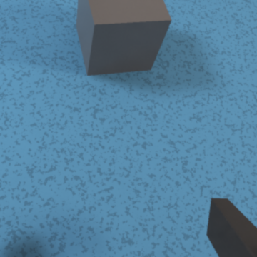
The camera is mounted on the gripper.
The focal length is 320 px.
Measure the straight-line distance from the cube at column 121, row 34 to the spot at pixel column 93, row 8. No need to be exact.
18 mm
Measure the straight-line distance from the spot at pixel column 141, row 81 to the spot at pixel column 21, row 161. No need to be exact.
80 mm
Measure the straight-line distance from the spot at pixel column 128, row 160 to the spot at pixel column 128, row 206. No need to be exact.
23 mm
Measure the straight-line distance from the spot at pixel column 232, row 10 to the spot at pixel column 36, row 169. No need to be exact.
174 mm
